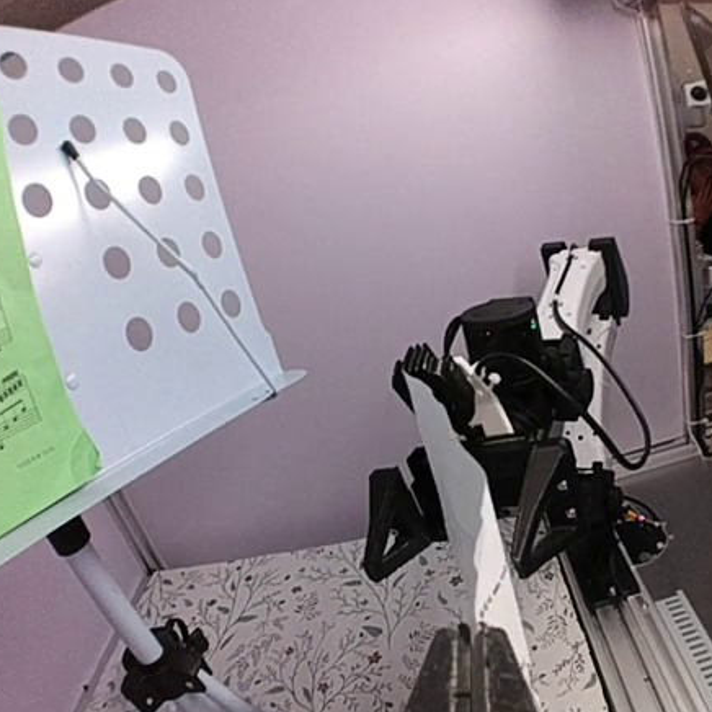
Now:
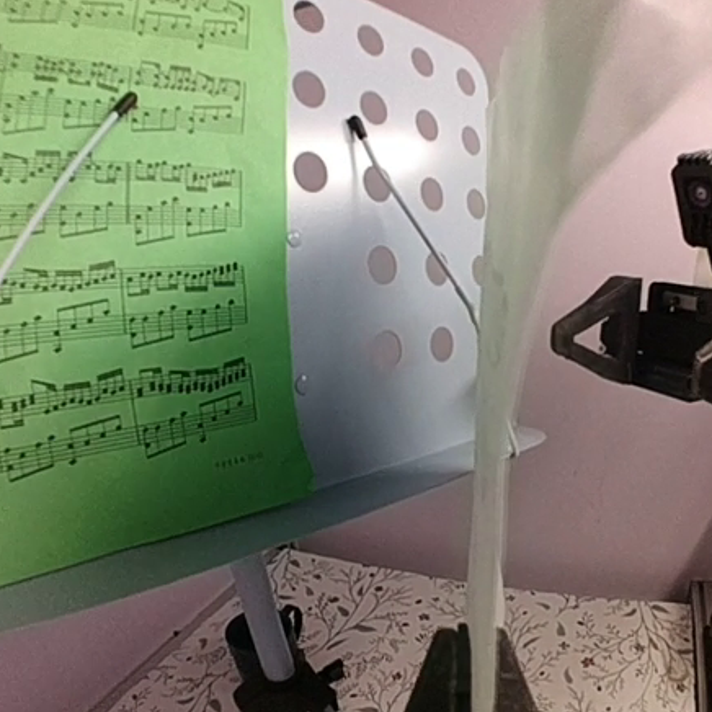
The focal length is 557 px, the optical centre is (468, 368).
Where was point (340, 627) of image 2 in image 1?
[225, 625]
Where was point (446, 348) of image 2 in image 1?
[194, 319]
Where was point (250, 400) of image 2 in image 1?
[32, 405]
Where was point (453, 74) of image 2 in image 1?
[153, 78]
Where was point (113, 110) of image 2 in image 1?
out of view
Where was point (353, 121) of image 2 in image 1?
[66, 146]
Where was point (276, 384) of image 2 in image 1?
[49, 386]
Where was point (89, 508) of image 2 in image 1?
out of view
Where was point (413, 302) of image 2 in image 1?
[153, 287]
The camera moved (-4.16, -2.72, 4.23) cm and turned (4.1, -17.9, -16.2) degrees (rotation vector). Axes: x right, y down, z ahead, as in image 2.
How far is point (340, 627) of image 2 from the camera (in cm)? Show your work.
Same point in image 1: (225, 625)
Lens distortion: too large to triangulate
Estimated depth ~ 74.0 cm
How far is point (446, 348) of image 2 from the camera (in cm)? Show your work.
Same point in image 1: (194, 319)
Lens distortion: too large to triangulate
Estimated depth ~ 31.4 cm
